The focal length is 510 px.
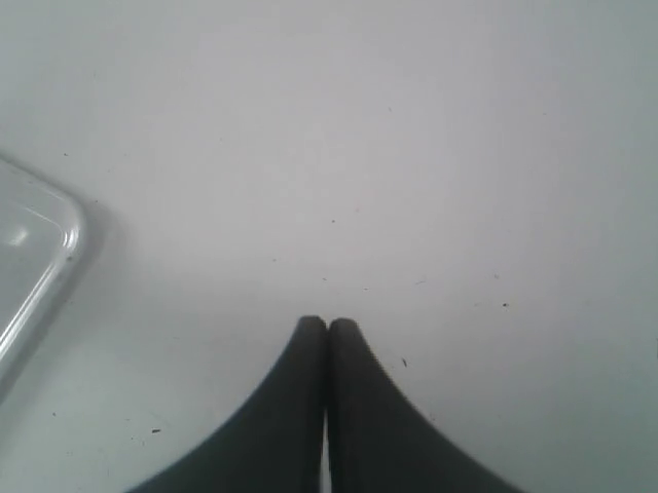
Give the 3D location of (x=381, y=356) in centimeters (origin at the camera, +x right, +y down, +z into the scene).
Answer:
(3.5, 8.5, 32.3)

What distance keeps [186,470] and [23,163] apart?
0.35m

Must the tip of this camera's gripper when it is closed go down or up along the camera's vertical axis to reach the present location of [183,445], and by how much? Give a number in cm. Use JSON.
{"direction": "down", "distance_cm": 10.1}

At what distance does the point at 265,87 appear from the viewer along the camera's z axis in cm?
36.9

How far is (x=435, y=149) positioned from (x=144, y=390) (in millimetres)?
250

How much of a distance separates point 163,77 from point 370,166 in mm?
163

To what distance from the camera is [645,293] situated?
33.8 cm

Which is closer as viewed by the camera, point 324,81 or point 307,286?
point 307,286

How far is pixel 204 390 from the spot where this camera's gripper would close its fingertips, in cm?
22.2

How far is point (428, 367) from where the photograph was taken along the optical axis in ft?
1.06

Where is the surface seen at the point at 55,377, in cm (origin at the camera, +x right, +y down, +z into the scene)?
(-16.8, 9.5, 31.5)

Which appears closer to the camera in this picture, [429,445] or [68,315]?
[429,445]

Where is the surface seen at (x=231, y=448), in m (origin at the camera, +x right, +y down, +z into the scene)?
(-0.013, 0.030, 0.067)

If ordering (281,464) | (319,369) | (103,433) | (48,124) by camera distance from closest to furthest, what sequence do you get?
(281,464) < (319,369) < (103,433) < (48,124)

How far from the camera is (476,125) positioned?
14.38 inches

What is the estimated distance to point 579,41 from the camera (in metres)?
0.38

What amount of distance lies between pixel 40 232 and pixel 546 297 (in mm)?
334

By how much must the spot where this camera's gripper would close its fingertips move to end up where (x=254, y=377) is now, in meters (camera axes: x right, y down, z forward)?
(-0.045, 0.064, 0.198)

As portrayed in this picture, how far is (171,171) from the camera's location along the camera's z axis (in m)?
0.35

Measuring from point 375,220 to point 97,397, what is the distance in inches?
8.19

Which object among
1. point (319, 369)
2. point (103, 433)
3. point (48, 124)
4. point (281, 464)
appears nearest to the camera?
point (281, 464)

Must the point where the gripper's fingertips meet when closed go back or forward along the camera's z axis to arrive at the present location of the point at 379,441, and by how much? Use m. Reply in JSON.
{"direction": "back", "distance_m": 0.049}

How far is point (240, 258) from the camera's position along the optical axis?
337mm

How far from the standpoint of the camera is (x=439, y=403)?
0.32m

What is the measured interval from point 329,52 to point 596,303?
0.833 feet

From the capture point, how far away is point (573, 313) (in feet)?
1.09

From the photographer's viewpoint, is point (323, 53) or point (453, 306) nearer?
point (453, 306)
